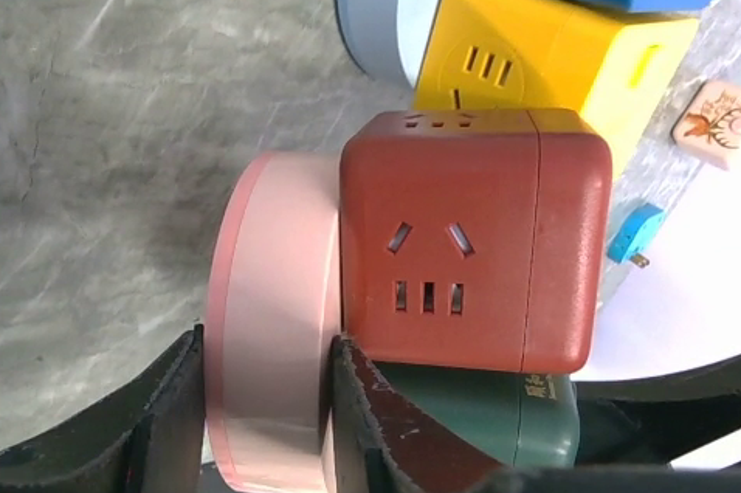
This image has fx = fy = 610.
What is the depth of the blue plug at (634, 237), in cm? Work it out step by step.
Physical size: about 6.0 cm
Edges: (627, 261), (646, 203)
Apparent size = sqrt((646 - 627)^2 + (261 - 203)^2) = 61 px
Distance = focal length * physical size / apparent size = 610 * 6.0 / 61 = 60.0 cm
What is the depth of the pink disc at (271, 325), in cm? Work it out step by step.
Physical size: about 3.1 cm
Edges: (205, 324), (340, 328)
Apparent size = sqrt((340 - 205)^2 + (328 - 324)^2) = 135 px
Distance = focal length * physical size / apparent size = 610 * 3.1 / 135 = 14.0 cm
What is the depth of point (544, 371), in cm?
13.7
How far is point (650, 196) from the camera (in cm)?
60.6
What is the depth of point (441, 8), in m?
0.192
